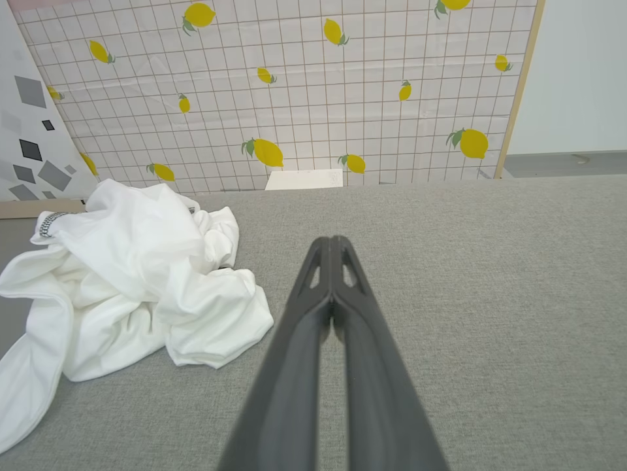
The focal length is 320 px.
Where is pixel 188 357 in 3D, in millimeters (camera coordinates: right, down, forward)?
(-90, 88, 231)

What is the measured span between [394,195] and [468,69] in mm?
566

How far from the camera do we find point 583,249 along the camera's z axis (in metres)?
0.29

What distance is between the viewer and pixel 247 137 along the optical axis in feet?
2.93

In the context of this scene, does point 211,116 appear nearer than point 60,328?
No

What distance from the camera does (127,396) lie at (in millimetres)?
230

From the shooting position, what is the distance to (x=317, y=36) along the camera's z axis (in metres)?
0.73

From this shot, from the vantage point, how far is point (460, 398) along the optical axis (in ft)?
0.67

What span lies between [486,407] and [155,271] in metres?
0.24

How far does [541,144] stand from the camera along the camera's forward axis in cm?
104.0

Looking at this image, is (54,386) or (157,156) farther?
(157,156)

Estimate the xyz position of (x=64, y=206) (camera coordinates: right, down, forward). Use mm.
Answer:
(-835, -98, 1048)

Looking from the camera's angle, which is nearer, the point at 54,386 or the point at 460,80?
the point at 54,386

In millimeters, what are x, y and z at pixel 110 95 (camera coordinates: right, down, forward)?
(-550, -378, 835)

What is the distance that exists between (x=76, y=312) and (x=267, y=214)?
215mm

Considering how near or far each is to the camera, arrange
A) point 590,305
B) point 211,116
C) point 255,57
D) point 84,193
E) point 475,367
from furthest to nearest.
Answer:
1. point 84,193
2. point 211,116
3. point 255,57
4. point 590,305
5. point 475,367

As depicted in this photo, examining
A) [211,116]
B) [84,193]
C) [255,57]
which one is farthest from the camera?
[84,193]

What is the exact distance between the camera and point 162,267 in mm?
231

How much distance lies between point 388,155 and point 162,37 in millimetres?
650

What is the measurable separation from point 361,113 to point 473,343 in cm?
72.7

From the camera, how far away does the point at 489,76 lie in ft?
2.48

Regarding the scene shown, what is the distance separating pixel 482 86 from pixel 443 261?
0.69 metres

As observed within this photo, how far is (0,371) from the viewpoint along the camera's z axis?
246mm
